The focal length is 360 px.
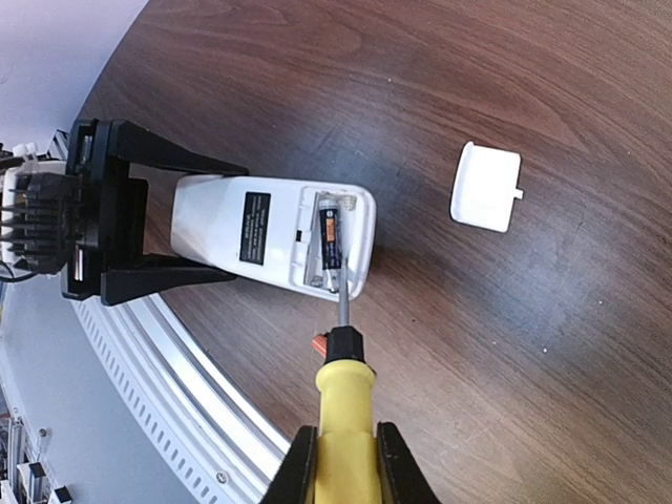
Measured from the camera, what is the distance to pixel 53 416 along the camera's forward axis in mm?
374

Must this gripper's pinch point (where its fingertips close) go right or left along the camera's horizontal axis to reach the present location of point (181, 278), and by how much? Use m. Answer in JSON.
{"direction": "left", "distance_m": 0.089}

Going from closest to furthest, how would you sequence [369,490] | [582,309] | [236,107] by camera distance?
[369,490] → [582,309] → [236,107]

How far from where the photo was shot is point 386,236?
0.218m

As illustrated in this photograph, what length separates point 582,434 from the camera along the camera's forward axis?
0.508 feet

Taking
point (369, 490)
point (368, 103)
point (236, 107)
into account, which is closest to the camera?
point (369, 490)

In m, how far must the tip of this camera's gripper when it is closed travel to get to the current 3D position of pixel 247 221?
0.123

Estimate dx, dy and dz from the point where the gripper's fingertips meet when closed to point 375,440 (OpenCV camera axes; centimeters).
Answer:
(0.7, -0.4, -0.7)

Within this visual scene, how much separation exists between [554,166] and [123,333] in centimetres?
39.4

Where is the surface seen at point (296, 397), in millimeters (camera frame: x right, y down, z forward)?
(-30, 101, 229)

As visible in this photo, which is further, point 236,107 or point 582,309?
point 236,107

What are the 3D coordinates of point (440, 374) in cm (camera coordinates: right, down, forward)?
(5.8, 7.3, 19.4)

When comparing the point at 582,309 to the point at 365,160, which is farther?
the point at 365,160

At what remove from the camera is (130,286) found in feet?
0.552

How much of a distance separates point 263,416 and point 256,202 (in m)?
0.158

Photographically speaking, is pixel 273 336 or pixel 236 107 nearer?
pixel 273 336

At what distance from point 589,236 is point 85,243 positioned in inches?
10.98

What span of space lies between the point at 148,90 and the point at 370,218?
0.358m

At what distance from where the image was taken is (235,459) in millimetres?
240

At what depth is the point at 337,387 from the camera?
0.325 feet

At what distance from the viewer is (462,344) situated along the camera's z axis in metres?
0.192

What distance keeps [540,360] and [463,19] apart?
0.778ft

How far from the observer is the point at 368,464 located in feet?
0.238

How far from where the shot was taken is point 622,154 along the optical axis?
0.540ft

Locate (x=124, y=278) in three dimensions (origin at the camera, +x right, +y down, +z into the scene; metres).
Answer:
(-0.115, 0.015, 0.165)

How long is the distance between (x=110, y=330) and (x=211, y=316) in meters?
0.155

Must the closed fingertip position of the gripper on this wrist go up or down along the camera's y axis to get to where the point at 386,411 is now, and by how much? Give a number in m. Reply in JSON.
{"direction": "down", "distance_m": 0.045}
